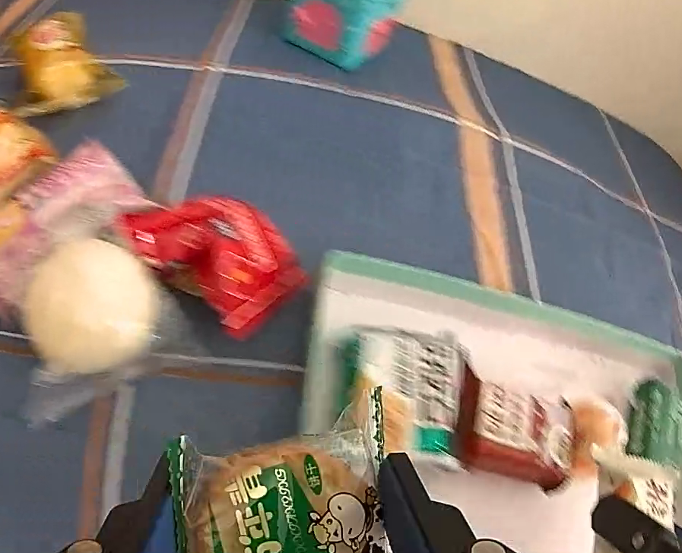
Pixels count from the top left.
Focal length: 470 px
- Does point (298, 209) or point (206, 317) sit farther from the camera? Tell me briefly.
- The farther one is point (298, 209).
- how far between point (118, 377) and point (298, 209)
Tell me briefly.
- Close to 14.0 cm.
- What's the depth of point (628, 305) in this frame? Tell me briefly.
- About 32.4 cm.
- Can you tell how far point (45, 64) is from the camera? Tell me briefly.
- Close to 23.6 cm.
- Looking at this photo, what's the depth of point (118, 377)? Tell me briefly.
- Close to 19.3 cm.
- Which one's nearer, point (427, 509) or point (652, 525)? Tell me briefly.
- That's point (427, 509).
